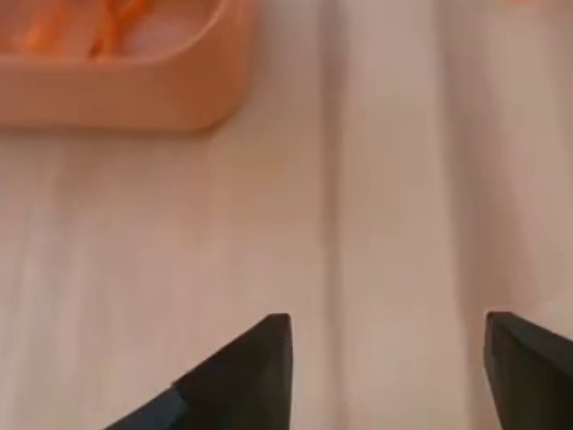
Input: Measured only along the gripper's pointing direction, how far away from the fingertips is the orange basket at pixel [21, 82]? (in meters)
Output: 0.104 m
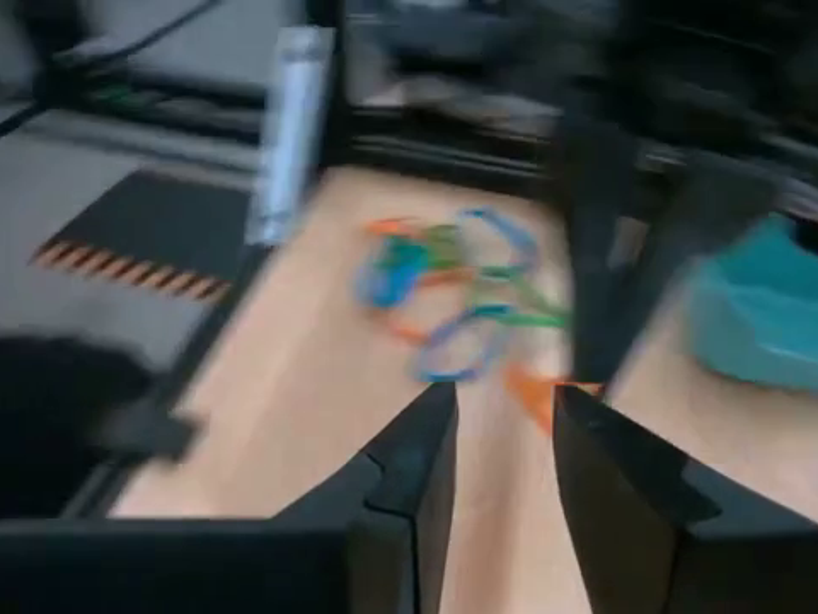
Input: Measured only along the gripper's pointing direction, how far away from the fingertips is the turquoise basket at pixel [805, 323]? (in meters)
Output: 0.252 m
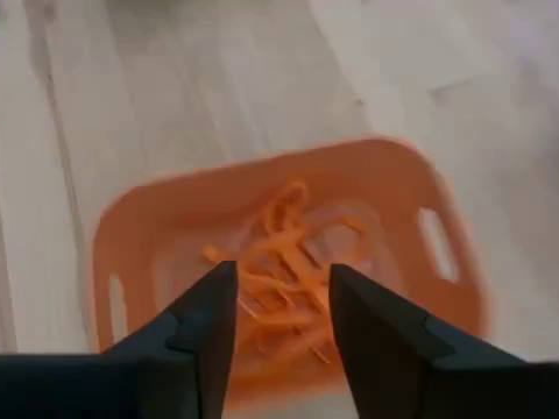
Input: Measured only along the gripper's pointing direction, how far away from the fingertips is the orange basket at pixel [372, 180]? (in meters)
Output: 0.090 m
